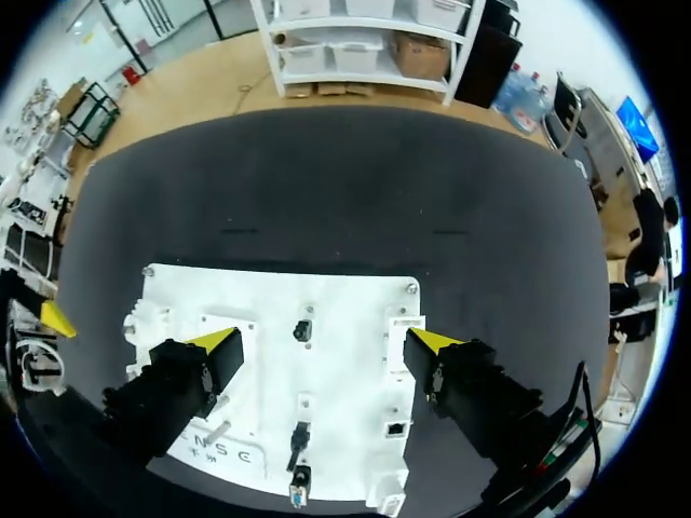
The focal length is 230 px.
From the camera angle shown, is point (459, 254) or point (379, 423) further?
point (459, 254)

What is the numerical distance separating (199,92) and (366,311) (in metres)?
2.024

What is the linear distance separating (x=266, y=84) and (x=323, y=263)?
5.192 ft

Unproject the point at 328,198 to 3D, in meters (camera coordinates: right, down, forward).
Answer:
(-0.004, -0.053, 0.219)

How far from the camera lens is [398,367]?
0.151 m

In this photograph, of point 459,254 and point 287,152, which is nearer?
point 459,254

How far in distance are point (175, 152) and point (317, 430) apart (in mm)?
387

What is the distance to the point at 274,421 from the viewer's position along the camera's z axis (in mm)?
159

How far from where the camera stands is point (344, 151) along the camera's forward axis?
0.766 feet

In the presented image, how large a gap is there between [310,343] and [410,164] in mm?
205

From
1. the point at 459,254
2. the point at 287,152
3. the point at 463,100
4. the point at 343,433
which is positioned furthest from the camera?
the point at 463,100

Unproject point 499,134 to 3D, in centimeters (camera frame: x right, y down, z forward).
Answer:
(24.7, -17.6, 23.8)

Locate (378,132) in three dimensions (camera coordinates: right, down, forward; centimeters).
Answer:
(5.4, -14.2, 24.0)

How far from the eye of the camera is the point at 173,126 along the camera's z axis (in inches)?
45.71

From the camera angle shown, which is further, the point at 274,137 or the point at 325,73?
the point at 325,73

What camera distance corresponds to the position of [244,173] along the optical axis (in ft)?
0.767

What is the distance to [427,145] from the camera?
0.233 m

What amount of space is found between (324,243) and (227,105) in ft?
5.013

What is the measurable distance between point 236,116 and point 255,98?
1.247 meters

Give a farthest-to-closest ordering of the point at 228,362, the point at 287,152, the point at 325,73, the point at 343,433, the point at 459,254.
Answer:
the point at 325,73 > the point at 287,152 > the point at 459,254 > the point at 343,433 > the point at 228,362

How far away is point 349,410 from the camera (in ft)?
0.526

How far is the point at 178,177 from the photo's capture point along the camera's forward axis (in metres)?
0.241

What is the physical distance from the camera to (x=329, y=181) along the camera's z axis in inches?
8.81
